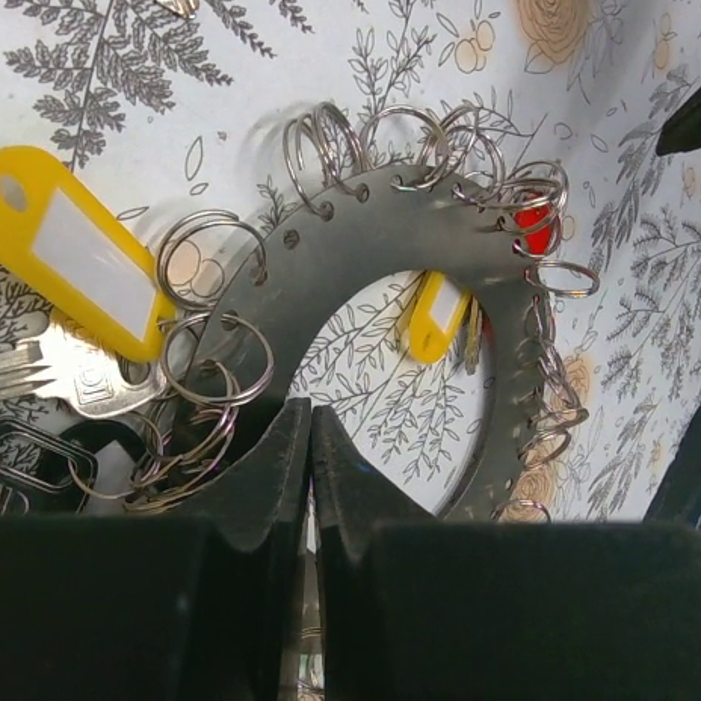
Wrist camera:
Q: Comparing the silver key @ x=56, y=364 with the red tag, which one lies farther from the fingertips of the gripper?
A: The red tag
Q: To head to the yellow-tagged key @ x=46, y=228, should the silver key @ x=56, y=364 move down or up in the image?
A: Up
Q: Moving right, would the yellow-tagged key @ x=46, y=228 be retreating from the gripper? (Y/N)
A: N
